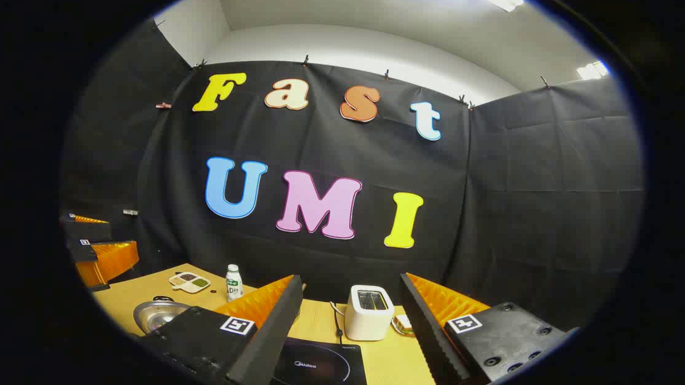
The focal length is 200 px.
Comparing how far pixel (328, 325) and pixel (298, 229) are from the camera, the farther is pixel (298, 229).
The z-distance from the camera to pixel (361, 99) is 1.075 m.
The photo places pixel (369, 63) at a depth of 1.269 m.
From the viewpoint of this photo, pixel (344, 206) is 0.972 m away.
The distance between the lens and pixel (318, 100) is 1.031 m.
